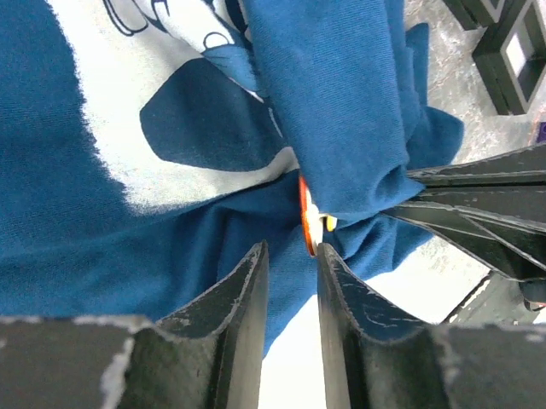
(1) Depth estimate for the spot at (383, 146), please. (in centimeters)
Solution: 13.1 centimeters.
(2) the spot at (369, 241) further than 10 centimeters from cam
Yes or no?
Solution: Yes.
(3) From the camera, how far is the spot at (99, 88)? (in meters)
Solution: The depth is 0.143 meters.
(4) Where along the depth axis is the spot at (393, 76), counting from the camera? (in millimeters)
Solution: 129 millimeters.
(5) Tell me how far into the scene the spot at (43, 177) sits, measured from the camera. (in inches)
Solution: Somewhere near 5.3 inches.
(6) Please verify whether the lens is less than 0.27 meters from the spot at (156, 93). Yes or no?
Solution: Yes.
